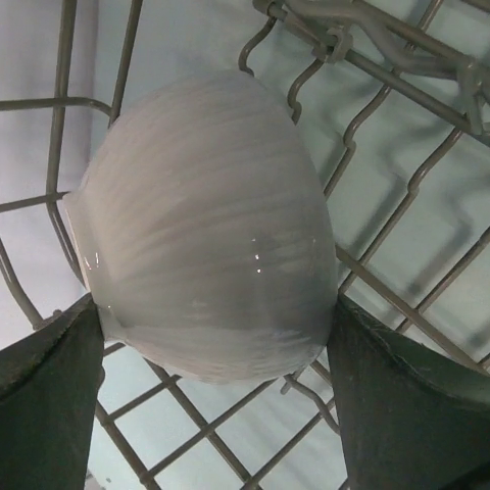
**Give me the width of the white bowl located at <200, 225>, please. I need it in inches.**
2.9 inches

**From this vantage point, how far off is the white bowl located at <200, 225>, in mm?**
116 millimeters

